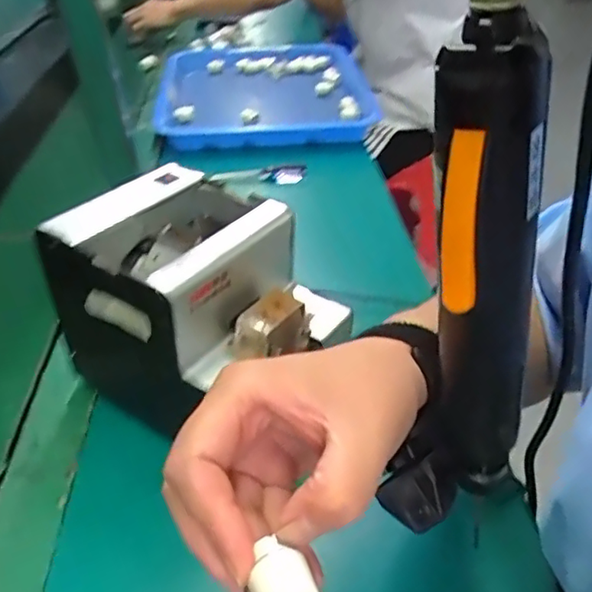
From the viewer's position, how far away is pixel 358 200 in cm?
80.3

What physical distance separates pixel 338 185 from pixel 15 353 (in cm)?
44.6

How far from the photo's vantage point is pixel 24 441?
42.3 centimetres

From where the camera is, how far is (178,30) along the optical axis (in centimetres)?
138.3

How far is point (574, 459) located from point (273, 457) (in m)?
0.127

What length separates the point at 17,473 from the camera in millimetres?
402

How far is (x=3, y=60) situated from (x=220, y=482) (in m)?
1.395

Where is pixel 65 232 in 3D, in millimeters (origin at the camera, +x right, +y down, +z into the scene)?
(-145, -40, 368)

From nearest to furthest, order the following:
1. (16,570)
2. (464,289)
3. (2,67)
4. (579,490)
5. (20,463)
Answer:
(464,289) < (579,490) < (16,570) < (20,463) < (2,67)

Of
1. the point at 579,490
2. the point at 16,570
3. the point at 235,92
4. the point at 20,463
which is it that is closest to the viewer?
the point at 579,490

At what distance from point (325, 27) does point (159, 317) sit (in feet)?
4.311

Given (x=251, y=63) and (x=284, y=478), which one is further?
(x=251, y=63)

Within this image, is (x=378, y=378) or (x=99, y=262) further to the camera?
(x=99, y=262)

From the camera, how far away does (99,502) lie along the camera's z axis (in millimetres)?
394

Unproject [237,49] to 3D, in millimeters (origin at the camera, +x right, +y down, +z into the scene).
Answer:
(-120, -505, 1197)

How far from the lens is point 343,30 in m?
1.530

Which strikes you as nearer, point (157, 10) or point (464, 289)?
point (464, 289)

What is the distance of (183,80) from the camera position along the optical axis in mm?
1054

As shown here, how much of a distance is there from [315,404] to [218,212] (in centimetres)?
26.3

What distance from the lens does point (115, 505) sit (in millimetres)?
395

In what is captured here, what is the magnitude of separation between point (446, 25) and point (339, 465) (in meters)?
1.370

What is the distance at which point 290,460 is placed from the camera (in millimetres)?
258

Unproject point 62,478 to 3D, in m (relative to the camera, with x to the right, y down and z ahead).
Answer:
(-0.161, 0.126, 0.404)
